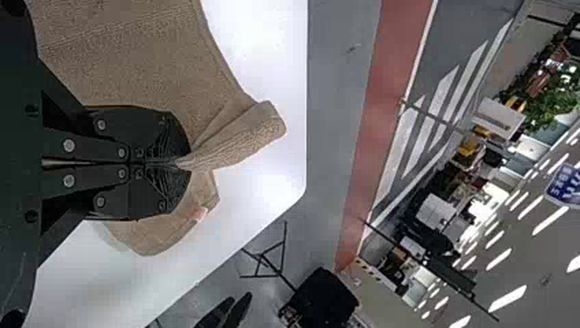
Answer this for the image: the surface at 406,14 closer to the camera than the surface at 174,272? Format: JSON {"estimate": false}
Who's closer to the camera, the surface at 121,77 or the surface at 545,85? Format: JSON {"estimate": "surface at 121,77"}
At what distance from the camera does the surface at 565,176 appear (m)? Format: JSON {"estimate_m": 2.53}
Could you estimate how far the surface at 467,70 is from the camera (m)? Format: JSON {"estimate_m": 4.66}
